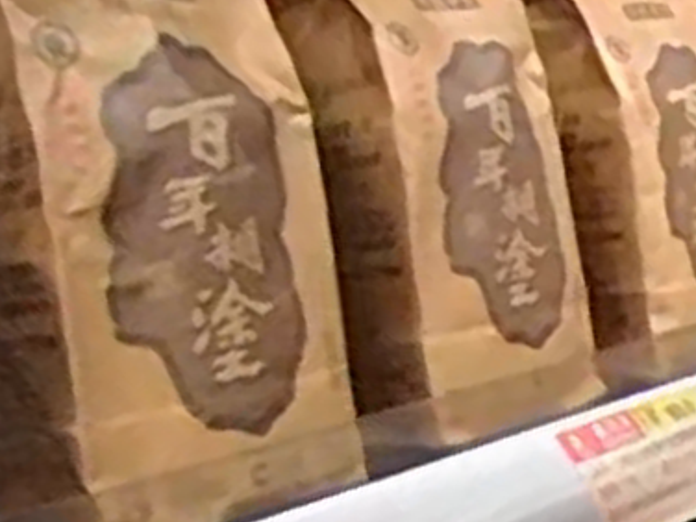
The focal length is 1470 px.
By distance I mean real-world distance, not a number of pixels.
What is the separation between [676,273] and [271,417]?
0.179 m

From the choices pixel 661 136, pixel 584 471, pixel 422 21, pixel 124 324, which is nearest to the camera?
pixel 124 324

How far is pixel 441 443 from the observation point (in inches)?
14.35

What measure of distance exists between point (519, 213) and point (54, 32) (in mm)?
140

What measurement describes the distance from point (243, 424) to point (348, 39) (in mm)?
122

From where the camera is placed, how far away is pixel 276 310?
308mm

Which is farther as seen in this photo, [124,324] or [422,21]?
[422,21]

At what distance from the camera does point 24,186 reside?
292mm

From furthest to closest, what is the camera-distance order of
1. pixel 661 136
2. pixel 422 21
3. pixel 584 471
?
pixel 661 136
pixel 422 21
pixel 584 471

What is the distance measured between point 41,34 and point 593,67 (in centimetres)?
21.5

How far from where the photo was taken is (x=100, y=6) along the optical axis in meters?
0.298

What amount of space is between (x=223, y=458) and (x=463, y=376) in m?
0.086

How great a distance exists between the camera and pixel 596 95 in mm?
447

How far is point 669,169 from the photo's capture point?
441mm

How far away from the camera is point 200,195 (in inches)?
11.71

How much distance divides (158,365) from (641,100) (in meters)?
0.203

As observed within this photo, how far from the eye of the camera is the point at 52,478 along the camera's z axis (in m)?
0.305

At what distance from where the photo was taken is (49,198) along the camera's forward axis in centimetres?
28.4

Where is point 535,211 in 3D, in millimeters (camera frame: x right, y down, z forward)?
(50, -13, 386)

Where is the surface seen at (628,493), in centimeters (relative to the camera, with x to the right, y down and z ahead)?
(6.6, 5.5, 34.6)

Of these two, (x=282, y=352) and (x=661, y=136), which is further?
(x=661, y=136)

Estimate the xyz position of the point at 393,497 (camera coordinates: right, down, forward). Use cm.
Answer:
(0.9, 4.8, 30.2)

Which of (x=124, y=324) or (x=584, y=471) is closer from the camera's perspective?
(x=124, y=324)
